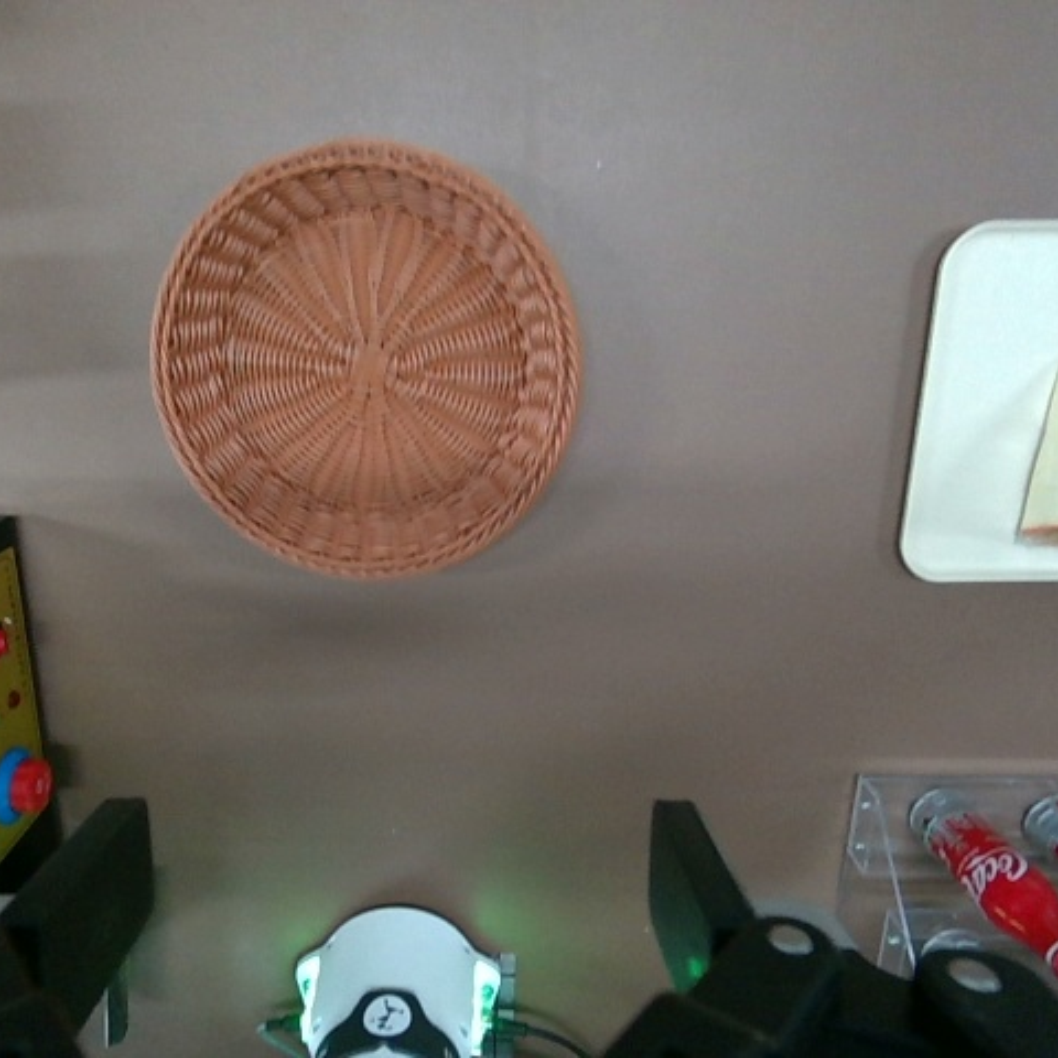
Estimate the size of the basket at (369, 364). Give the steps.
Actual size ≈ 29.1 cm
Opposite edges: (366, 142), (366, 576)
Apparent size = 576 − 142 = 434 px
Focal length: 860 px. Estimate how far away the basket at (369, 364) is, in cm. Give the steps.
Depth = focal length × actual size / apparent size = 860 × 29.1 / 434 = 57.7 cm
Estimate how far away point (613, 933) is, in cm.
78.2
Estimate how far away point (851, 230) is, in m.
0.604
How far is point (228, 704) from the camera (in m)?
0.719
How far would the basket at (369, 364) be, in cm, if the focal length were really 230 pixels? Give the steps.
Depth = focal length × actual size / apparent size = 230 × 29.1 / 434 = 15.4 cm
